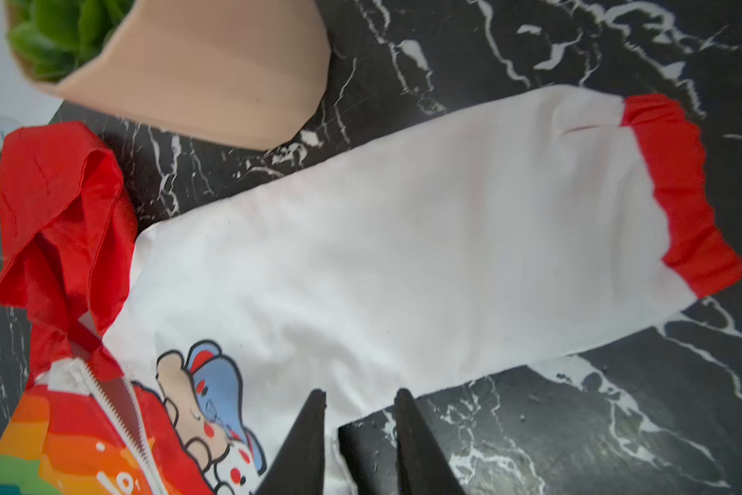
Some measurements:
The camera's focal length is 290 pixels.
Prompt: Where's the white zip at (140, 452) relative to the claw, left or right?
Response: Left

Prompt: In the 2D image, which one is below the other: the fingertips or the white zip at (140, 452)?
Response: The white zip at (140, 452)

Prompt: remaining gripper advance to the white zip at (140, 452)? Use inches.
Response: 3.3 inches

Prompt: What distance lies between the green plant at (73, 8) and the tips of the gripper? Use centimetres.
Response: 18.8 centimetres

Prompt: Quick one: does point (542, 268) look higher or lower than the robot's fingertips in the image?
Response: Higher

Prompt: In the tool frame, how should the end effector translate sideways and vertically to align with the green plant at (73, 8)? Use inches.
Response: Left: 4.8 inches, up: 4.5 inches

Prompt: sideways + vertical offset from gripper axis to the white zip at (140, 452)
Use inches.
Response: Left: 7.6 inches, down: 7.1 inches

